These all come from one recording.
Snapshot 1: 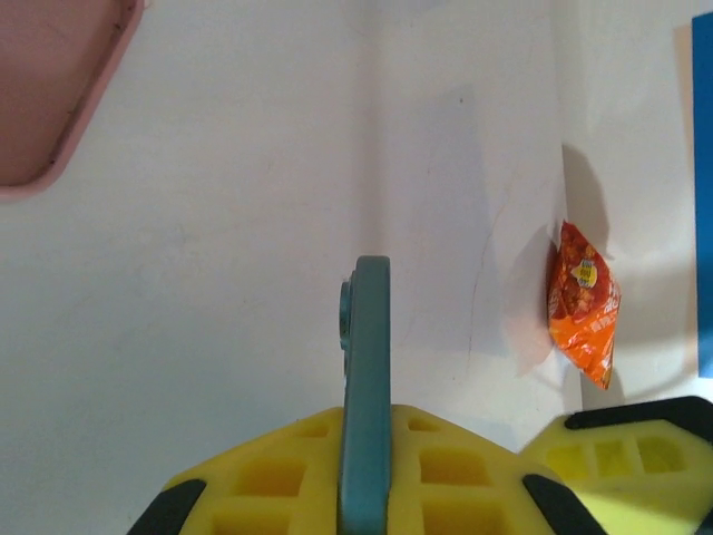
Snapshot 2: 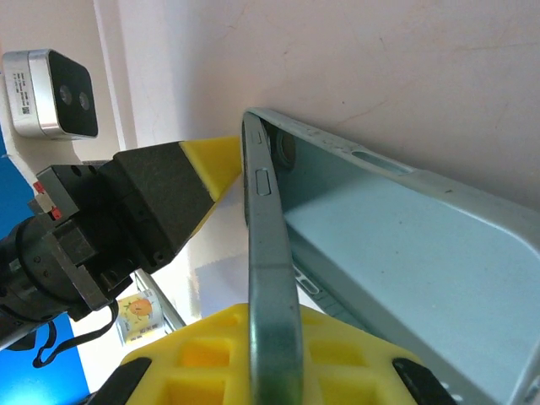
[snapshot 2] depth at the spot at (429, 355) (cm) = 11.6
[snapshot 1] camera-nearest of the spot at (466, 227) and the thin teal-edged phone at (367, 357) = thin teal-edged phone at (367, 357)
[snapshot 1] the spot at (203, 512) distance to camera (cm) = 5.5
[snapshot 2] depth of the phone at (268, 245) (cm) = 7.2
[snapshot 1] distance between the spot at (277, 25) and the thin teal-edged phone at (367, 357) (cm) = 14.7
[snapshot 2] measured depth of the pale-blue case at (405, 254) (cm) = 11.3
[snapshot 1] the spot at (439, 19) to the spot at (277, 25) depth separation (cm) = 10.5
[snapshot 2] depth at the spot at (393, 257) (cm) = 11.8
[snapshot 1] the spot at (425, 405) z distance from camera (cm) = 25.3
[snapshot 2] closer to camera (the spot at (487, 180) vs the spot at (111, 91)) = spot at (487, 180)
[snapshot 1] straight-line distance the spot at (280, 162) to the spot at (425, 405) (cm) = 16.2
